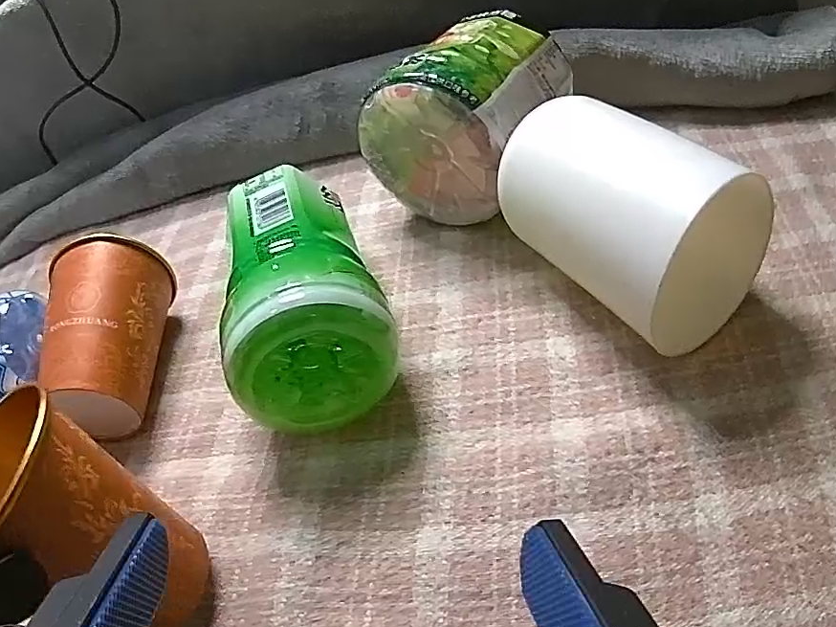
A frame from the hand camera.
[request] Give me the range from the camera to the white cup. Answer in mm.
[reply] 157
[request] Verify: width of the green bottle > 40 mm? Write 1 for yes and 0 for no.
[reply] 1
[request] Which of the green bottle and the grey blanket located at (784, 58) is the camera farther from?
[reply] grey blanket
